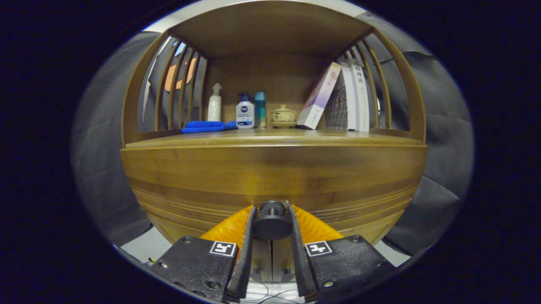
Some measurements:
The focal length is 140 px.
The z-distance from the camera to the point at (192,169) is 13.0 centimetres.
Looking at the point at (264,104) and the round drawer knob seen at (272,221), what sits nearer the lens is the round drawer knob seen at (272,221).
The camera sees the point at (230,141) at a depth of 12.7 centimetres.
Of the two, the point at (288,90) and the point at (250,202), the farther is the point at (288,90).
